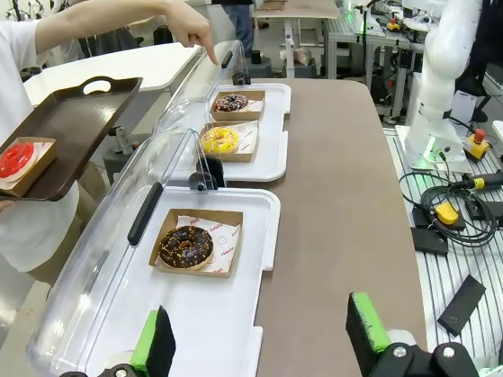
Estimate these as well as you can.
After the red-glazed donut at (19, 154) and the chocolate donut at (187, 246) trade places, the red-glazed donut at (19, 154) ends up on which side of where it started in the image, left or right? -> right
If you widened the canvas to add room next to the red-glazed donut at (19, 154) on the side away from the chocolate donut at (187, 246), which edge would you extend, left or right? -> left
Treating the image as a 2D array with row 0 at the bottom, is the chocolate donut at (187, 246) in a higher-numbered row than the red-glazed donut at (19, 154)? -> no
